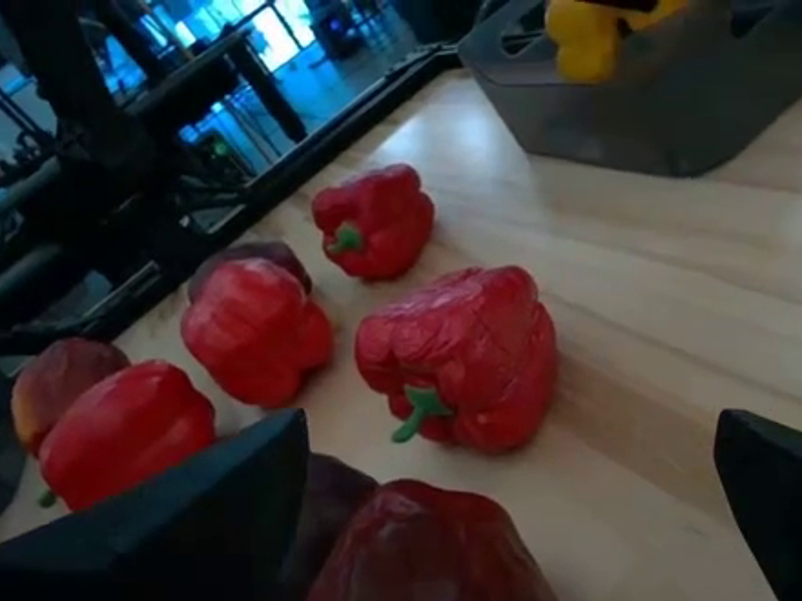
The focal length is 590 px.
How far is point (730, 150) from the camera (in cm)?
29.3
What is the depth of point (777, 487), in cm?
8.9
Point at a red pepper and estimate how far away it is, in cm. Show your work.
Pixel: (370, 212)
Endpoints: (324, 244), (433, 208)
Size in the image = √((433 - 324)² + (244 - 208)²) = 115 px
Actual size ≈ 7.5 cm
Depth = focal length · actual size / size in the image = 590 · 7.5 / 115 = 38.5 cm
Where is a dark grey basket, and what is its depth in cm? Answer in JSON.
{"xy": [715, 71], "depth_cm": 26.7}
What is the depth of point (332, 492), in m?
0.196
